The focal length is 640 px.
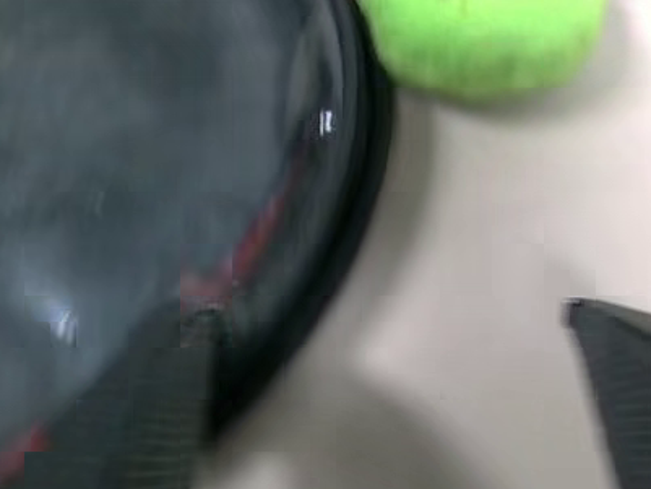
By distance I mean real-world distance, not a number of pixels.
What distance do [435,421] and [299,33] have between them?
9.2 centimetres

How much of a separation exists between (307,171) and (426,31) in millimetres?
45

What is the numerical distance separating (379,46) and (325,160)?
1.63 inches

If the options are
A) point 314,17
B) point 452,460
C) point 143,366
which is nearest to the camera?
point 143,366

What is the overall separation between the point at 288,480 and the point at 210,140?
0.226ft

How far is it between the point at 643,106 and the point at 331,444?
104 mm

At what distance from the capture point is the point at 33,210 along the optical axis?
0.134 meters

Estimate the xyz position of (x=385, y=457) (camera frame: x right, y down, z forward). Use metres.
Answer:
(0.011, 0.037, 0.111)

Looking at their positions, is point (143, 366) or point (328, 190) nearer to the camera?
point (143, 366)

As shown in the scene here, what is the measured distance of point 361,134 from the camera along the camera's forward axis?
129mm

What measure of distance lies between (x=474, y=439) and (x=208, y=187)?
69mm

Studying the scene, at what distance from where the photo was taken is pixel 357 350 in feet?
0.404

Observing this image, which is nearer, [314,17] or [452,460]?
[452,460]

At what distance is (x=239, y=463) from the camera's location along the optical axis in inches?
4.50

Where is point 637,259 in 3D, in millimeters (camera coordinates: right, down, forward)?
(63, 3, 128)

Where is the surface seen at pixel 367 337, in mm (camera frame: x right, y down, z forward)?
(8, 18, 124)

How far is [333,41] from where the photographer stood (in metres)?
0.146

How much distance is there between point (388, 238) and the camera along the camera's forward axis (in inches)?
5.33

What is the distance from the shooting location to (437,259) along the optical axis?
0.434 feet

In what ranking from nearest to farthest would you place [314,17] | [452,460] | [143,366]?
[143,366]
[452,460]
[314,17]

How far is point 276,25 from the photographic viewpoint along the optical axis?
0.154 meters

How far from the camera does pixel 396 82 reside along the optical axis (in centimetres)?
15.3
